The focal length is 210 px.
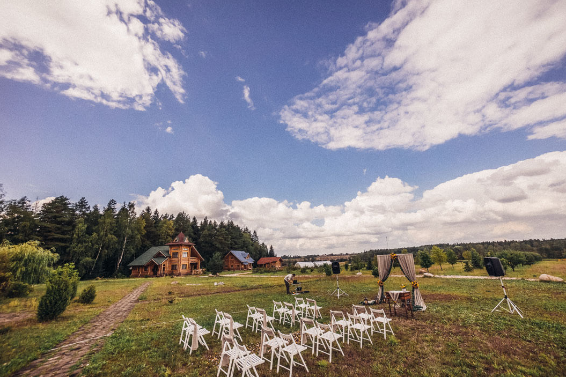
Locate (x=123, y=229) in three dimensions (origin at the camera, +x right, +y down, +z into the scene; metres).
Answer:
(-31.61, 8.54, 40.67)

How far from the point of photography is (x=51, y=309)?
9.79 m

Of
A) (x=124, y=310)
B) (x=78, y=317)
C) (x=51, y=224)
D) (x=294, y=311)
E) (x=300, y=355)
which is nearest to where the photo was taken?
(x=300, y=355)

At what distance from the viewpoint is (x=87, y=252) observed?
33386 millimetres

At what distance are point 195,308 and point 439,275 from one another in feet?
103

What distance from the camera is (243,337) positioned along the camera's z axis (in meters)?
7.83

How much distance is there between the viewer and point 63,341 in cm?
757

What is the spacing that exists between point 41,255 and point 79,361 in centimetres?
1412

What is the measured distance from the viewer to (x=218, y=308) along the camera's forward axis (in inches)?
484

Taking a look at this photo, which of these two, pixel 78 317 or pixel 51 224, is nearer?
pixel 78 317

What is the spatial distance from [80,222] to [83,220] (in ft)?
7.30

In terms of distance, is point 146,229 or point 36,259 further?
point 146,229

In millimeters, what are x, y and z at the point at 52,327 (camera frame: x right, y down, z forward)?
(-10060, 6201, 8777)

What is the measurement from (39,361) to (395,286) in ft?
75.4

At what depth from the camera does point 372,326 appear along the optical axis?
26.5 feet

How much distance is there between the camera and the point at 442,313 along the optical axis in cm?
1031

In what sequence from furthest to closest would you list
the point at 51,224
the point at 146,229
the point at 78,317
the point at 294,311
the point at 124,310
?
1. the point at 146,229
2. the point at 51,224
3. the point at 124,310
4. the point at 78,317
5. the point at 294,311

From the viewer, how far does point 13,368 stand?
18.1 ft

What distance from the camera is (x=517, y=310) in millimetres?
9608

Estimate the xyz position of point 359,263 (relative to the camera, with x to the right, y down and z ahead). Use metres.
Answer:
(14.46, 14.66, 38.35)

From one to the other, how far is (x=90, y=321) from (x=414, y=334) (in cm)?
1496

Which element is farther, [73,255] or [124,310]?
[73,255]

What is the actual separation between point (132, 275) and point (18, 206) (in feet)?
65.2
